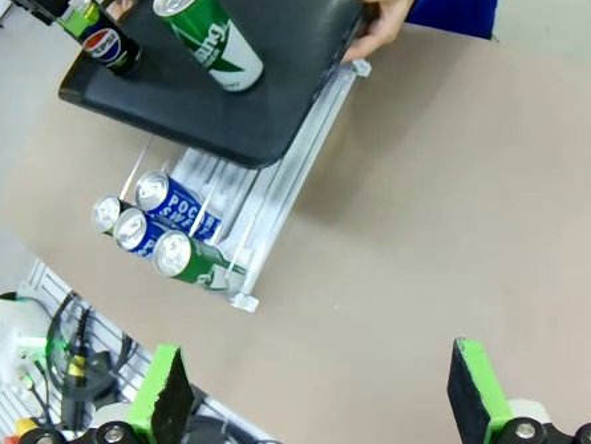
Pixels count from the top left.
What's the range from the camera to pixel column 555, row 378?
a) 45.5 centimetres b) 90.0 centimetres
a)
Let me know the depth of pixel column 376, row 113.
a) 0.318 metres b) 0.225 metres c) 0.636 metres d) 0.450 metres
c)
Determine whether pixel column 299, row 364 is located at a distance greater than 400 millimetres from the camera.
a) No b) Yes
b)
